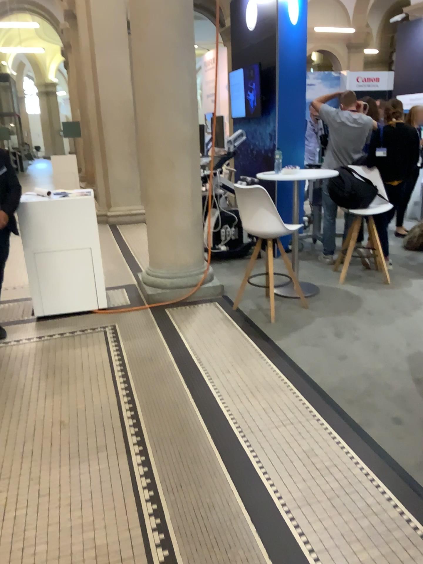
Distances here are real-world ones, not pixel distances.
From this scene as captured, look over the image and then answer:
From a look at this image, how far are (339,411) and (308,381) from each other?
0.36m

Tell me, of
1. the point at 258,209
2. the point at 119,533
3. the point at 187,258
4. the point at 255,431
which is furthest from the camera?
the point at 187,258

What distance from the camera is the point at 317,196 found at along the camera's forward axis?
180 inches

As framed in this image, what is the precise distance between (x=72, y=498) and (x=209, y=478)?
59 centimetres

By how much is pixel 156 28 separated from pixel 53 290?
2.27 metres

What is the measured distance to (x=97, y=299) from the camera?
13.5ft

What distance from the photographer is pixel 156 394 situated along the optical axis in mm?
2797

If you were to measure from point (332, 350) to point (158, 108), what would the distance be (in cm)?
237

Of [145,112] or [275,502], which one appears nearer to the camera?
[275,502]

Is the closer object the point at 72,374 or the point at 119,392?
the point at 119,392

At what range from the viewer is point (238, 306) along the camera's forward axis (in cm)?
416

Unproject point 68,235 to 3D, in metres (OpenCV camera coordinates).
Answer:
(-1.19, -0.37, 3.89)

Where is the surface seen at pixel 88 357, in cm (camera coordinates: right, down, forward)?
(-87, 54, 331)

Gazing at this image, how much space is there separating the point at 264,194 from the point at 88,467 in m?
2.30

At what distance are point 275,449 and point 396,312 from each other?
6.74 feet

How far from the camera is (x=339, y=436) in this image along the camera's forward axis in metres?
2.34

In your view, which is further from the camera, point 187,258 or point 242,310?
point 187,258

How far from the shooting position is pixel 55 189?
420cm

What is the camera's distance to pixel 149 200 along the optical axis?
4.13m

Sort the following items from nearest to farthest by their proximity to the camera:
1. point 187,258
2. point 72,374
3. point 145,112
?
point 72,374, point 145,112, point 187,258

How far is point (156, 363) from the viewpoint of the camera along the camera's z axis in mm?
3176

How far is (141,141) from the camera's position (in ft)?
13.1

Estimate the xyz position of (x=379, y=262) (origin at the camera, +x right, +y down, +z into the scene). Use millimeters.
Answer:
(1629, -178, 4621)
